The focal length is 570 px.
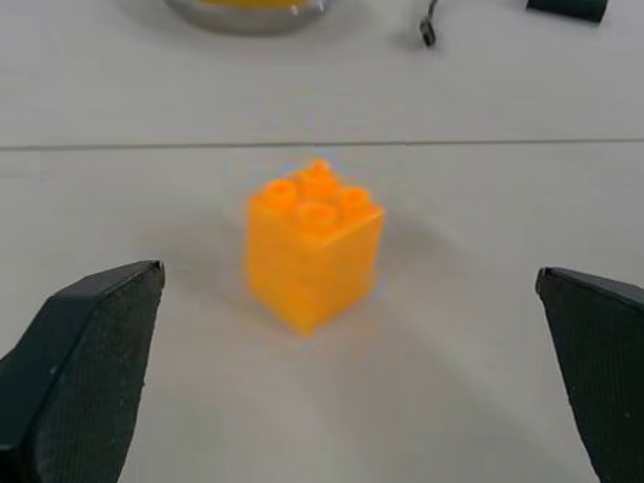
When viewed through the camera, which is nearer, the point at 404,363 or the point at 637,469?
the point at 637,469

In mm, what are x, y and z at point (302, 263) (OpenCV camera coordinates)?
(-6, 7, 179)

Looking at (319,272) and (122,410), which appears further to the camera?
(319,272)

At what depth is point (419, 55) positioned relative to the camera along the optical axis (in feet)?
1.26

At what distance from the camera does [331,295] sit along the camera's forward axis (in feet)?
0.61

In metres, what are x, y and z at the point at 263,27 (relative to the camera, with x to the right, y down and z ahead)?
(-0.041, -0.150, 0.397)

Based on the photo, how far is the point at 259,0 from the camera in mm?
403

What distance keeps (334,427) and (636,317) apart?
0.320 ft

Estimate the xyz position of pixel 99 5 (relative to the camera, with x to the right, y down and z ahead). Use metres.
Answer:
(-0.162, -0.173, 0.408)

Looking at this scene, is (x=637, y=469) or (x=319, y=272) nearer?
(x=637, y=469)

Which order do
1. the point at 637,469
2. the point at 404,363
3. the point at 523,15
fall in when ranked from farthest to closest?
the point at 523,15
the point at 404,363
the point at 637,469

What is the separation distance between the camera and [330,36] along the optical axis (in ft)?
1.30

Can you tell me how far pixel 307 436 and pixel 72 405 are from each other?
9.6cm

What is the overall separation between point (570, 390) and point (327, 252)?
98 mm

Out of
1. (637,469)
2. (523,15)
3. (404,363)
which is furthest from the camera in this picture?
(523,15)

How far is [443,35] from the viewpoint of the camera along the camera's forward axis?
414 mm

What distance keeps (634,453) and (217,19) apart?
0.39 metres

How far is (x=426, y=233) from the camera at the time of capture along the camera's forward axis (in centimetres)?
22.7

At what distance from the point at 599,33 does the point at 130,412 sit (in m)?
0.48

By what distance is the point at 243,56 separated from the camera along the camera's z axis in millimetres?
359

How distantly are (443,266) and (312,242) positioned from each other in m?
0.06

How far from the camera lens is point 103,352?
0.237ft

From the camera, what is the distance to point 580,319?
0.09m
